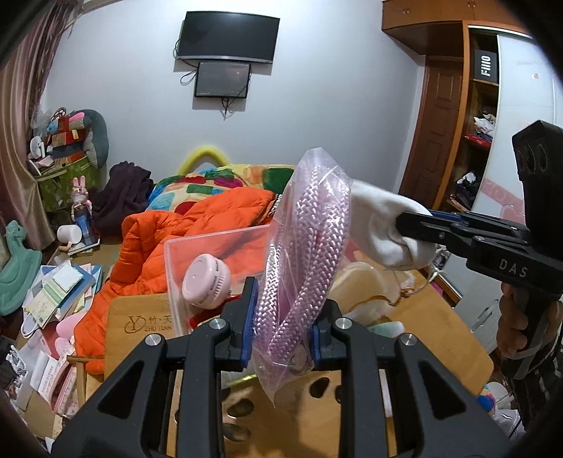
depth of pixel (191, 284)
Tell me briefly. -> The camera is separated from pixel (191, 284) by 21.7 cm.
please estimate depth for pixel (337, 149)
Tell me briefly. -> The photo places pixel (337, 149) at a depth of 195.4 cm.
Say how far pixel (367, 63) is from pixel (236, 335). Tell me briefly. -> The estimated distance from pixel (236, 335) to pixel (367, 63) is 232.6 cm.
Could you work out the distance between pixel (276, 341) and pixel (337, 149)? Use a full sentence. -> Taking depth into account, pixel (276, 341) and pixel (337, 149) are 211.2 cm apart.
